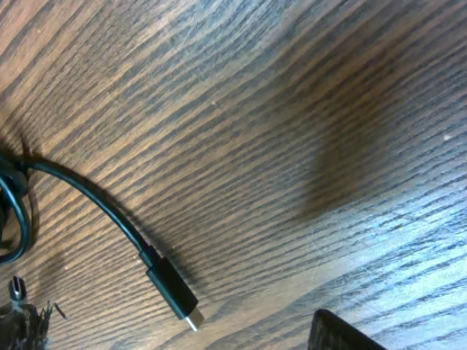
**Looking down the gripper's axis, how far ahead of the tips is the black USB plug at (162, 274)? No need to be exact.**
Around 5cm forward.

